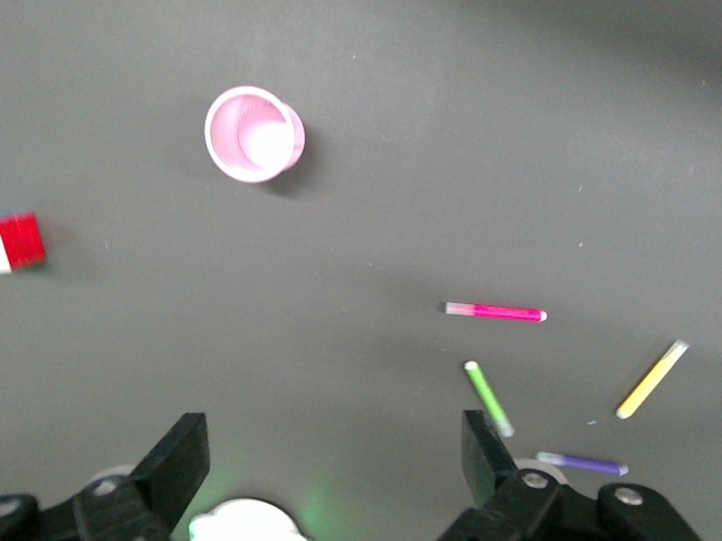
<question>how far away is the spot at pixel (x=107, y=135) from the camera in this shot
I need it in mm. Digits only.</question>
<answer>531</answer>
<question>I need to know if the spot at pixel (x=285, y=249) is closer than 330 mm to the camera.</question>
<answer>No</answer>
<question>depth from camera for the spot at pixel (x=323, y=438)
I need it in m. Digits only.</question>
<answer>0.653</answer>
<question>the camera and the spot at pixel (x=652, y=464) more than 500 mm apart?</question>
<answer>Yes</answer>
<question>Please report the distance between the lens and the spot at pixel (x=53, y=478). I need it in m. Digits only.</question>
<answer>0.683</answer>
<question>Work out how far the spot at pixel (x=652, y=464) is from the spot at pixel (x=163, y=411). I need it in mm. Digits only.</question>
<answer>743</answer>
